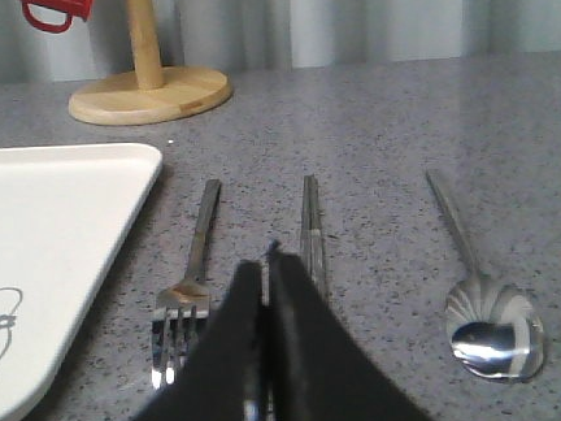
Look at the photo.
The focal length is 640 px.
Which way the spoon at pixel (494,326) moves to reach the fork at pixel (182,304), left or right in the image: left.
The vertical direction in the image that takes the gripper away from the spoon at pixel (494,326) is up.
